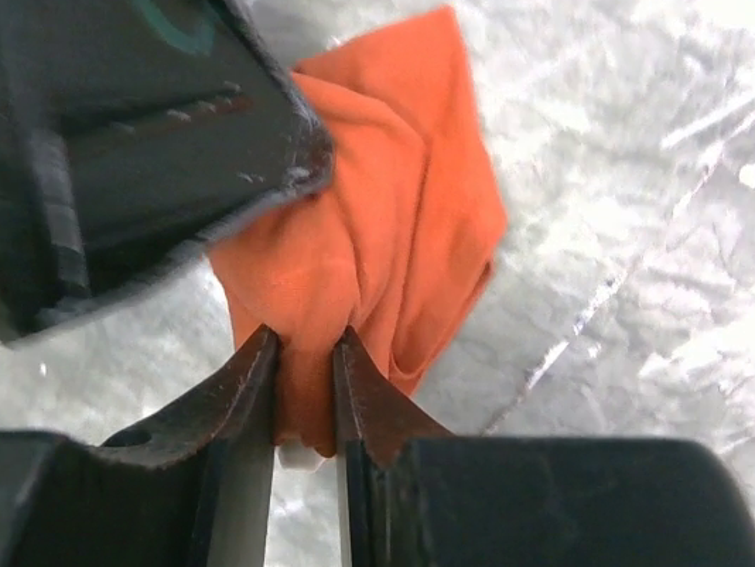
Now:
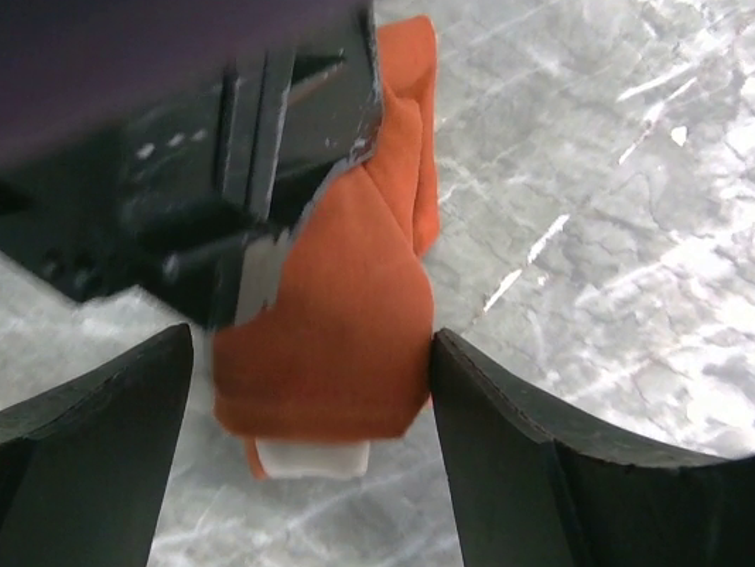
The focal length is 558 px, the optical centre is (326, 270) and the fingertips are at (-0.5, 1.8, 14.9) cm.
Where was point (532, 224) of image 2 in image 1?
[574, 291]
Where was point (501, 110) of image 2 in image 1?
[524, 176]
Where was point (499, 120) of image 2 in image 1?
[524, 186]
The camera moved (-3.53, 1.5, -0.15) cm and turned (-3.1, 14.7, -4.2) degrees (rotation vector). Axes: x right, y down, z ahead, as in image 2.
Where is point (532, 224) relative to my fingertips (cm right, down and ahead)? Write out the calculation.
In image 1: (574, 291)
Lens distortion: small
Without the rotation = (574, 291) rotated by (3.1, -14.7, 4.2) degrees = (416, 272)
Disparity in x = 416 - 532 = -116 px
Pixels from centre = 416 - 326 = 90 px
Depth = (focal length * move right - pixels from centre * move ahead) / disparity = (558 * (-3.53) - 90 * (-0.15)) / (-116) = (-1969.74 - (-13.5)) / (-116) = -1956.24 / (-116) = 16.9 cm
Right of the camera = (x - centre x) * depth / focal length = (532 - 326) * 16.9 / 558 = 6.2 cm
Down from the camera = (y - centre y) * depth / focal length = (224 - 270) * 16.9 / 558 = -1.4 cm
Offset = (right, down, depth) - fingertips = (6.2, -1.4, 16.9) - (-0.5, 1.8, 14.9) = (6.7, -3.2, 2.0) cm
Between the fingers? no
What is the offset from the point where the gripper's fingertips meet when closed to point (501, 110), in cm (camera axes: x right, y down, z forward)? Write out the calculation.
In image 1: (524, 176)
Lens distortion: small
Without the rotation = (524, 176) rotated by (3.1, -14.7, 4.2) degrees = (381, 160)
Disparity in x = 381 - 501 = -120 px
Pixels from centre = 381 - 326 = 55 px
Depth = (focal length * move right - pixels from centre * move ahead) / disparity = (558 * (-3.53) - 55 * (-0.15)) / (-120) = (-1969.74 - (-8.25)) / (-120) = -1961.49 / (-120) = 16.3 cm
Right of the camera = (x - centre x) * depth / focal length = (501 - 326) * 16.3 / 558 = 5.1 cm
Down from the camera = (y - centre y) * depth / focal length = (110 - 270) * 16.3 / 558 = -4.7 cm
Offset = (right, down, depth) - fingertips = (5.1, -4.7, 16.3) - (-0.5, 1.8, 14.9) = (5.6, -6.5, 1.4) cm
Between the fingers? no
